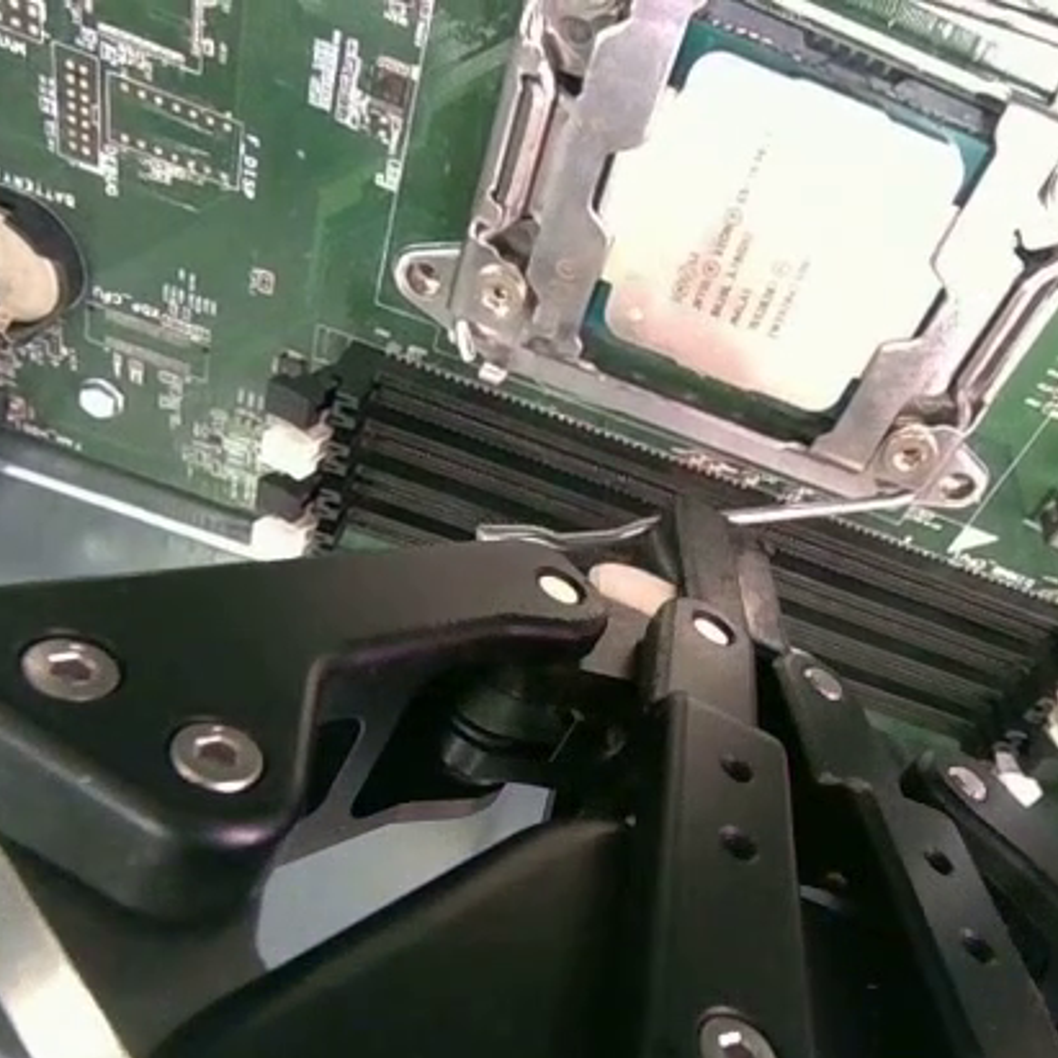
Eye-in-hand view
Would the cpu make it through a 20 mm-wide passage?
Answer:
no
